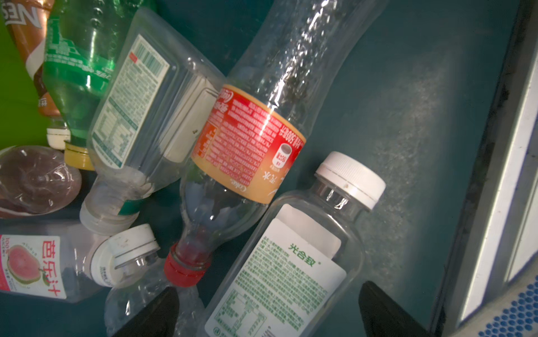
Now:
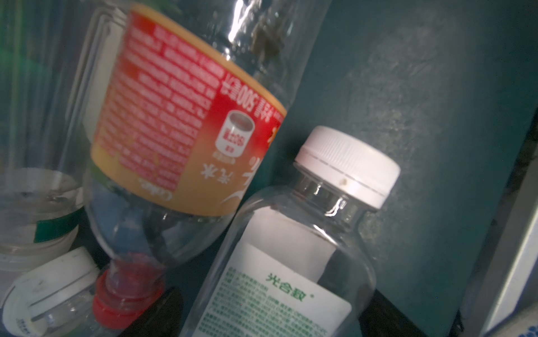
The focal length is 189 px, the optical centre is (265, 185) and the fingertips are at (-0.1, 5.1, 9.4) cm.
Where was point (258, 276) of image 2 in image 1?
[283, 245]
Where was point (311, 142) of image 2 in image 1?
[327, 160]
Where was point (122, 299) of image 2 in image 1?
[185, 261]
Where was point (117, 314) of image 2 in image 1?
[180, 272]
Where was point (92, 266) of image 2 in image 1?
[153, 238]
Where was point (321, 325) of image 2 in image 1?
[324, 287]
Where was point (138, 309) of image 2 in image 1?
[195, 271]
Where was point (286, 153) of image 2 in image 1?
[308, 170]
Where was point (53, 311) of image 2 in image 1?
[128, 264]
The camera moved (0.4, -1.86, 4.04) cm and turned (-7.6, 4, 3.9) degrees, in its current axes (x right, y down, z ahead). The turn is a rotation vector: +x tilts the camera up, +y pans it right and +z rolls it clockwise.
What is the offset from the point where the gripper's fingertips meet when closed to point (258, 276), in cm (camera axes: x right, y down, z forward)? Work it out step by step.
Same point in image 1: (283, 245)
Lens distortion: small
Without the rotation = (283, 245) rotated by (7.6, -4, -3.9) degrees = (272, 217)
Disparity in y = 217 − 276 = -59 px
Pixels from centre = 217 − 185 = 32 px
Depth = (focal length × move down − pixels from centre × move ahead) / disparity = (189 × (-1.86) − 32 × 4.04) / (-59) = (-351.54 − 129.28) / (-59) = -480.82 / (-59) = 8.1 cm
Right of the camera ≈ -0.3 cm
Down from the camera ≈ 3.6 cm
From the fingertips = (right, down, depth) − fingertips = (-0.3, 3.6, 8.1) − (-0.1, 5.1, 9.4) = (-0.2, -1.5, -1.3) cm
Would closing now pinch that exact spot? no
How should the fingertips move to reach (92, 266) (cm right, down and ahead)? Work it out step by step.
Same point in image 1: (153, 238)
Lens distortion: small
Without the rotation = (153, 238) rotated by (7.6, -4, -3.9) degrees = (141, 221)
Disparity in x = 141 − 92 = 49 px
Pixels from centre = 141 − 265 = -124 px
Depth = (focal length × move right − pixels from centre × move ahead) / disparity = (189 × 0.4 − (-124) × 4.04) / 49 = (75.6 − (-500.96)) / 49 = 576.56 / 49 = 11.8 cm
Right of the camera ≈ -10.9 cm
Down from the camera ≈ 4.6 cm
From the fingertips = (right, down, depth) − fingertips = (-10.9, 4.6, 11.8) − (-0.1, 5.1, 9.4) = (-10.8, -0.5, 2.4) cm
Would closing now pinch that exact spot? no
